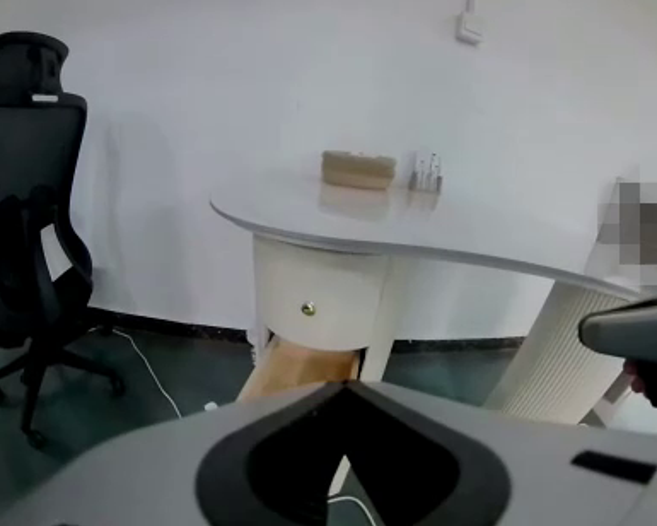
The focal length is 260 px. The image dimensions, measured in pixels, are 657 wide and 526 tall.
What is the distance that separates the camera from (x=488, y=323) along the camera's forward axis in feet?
3.512

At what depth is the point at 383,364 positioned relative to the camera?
639mm

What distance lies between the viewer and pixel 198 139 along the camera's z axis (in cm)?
73.3

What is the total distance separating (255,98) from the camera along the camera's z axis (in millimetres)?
688

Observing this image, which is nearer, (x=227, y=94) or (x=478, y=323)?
(x=227, y=94)

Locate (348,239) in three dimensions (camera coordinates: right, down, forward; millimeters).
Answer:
(26, -29, 323)

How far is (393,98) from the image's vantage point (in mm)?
696

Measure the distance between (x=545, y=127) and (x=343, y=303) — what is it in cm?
100.8

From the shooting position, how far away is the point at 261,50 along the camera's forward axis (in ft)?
2.047

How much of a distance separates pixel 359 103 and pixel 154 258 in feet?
3.049

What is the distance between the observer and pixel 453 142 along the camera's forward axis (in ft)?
2.469

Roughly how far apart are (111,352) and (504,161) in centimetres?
176.6

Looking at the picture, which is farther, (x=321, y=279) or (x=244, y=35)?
(x=244, y=35)

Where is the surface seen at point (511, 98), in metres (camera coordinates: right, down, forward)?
(0.627, -0.572, 0.678)

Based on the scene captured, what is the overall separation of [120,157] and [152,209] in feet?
0.725

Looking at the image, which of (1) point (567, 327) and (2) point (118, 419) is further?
(2) point (118, 419)

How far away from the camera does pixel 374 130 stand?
29.14 inches

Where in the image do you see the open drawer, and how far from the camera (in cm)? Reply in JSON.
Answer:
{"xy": [302, 366], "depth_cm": 65.9}
